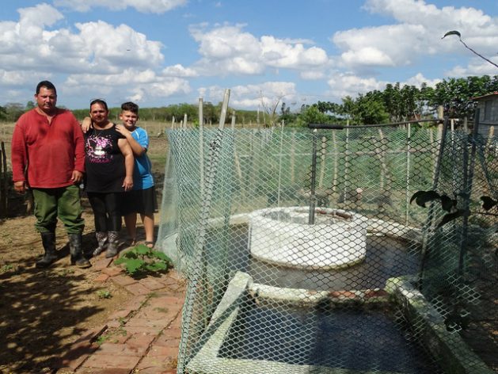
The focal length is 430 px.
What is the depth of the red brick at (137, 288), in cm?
424.2
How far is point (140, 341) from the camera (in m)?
3.223
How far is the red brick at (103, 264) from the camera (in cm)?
477.7
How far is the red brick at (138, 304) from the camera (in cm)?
392.8
